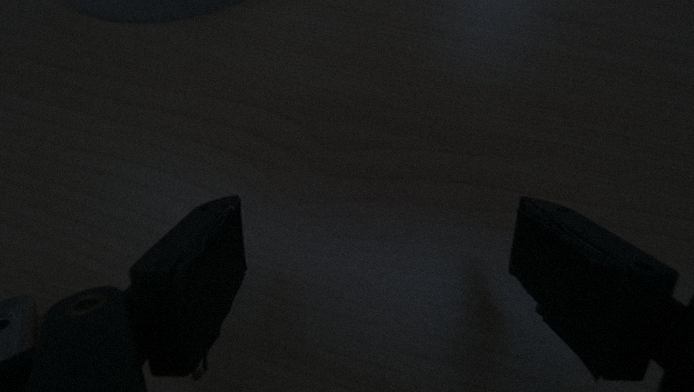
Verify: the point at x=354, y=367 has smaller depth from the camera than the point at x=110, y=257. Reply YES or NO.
YES.
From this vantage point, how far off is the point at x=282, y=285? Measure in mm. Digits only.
119
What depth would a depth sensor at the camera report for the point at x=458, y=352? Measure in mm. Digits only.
107
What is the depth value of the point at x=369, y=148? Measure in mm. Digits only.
142
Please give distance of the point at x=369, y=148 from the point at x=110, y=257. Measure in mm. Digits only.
104
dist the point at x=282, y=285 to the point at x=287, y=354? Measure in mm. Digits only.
21
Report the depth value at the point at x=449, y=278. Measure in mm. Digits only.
117
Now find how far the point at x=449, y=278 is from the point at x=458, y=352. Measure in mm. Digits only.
22
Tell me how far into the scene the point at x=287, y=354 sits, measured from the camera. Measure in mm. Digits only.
110
